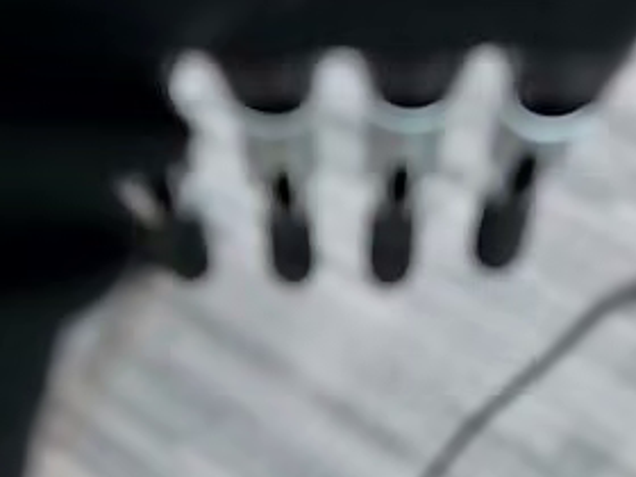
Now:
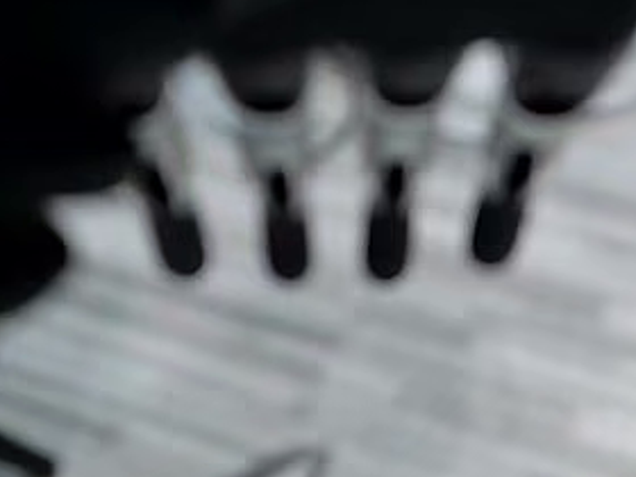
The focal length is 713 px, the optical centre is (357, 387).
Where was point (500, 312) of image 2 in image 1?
out of view
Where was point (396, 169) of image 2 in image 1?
on the gripper
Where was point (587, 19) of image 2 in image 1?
on the gripper
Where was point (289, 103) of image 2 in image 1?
on the gripper
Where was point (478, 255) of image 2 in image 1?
on the gripper
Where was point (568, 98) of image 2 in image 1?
on the gripper
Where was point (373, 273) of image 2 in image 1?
on the gripper
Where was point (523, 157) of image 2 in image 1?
on the gripper
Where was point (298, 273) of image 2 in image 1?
on the gripper
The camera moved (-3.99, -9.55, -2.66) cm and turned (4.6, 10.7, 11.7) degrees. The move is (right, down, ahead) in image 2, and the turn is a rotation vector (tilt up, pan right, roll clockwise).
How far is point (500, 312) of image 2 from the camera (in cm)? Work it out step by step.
Same point in image 1: out of view, so can't triangulate
Depth ≈ 71.7 cm
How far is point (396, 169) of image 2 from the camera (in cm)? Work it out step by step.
Same point in image 1: it moves with the camera, so can't triangulate
Depth ≈ 14.9 cm
